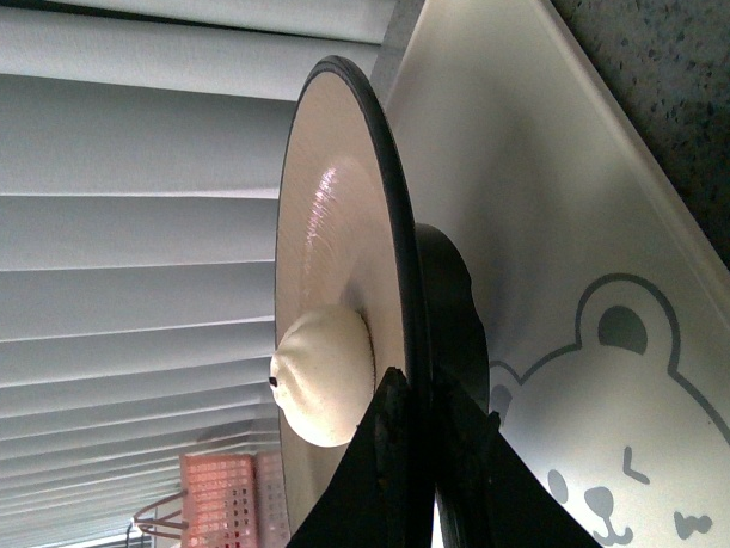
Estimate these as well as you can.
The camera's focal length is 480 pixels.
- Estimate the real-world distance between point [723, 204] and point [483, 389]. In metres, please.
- About 0.082 metres, straight-line.
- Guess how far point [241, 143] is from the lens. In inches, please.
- Roughly 14.8 inches.
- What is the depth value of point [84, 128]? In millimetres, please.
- About 336 millimetres.
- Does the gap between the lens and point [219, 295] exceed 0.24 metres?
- Yes.
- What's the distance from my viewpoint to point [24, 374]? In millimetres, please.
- Depth: 649 millimetres.
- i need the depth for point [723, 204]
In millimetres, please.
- That's 104 millimetres.
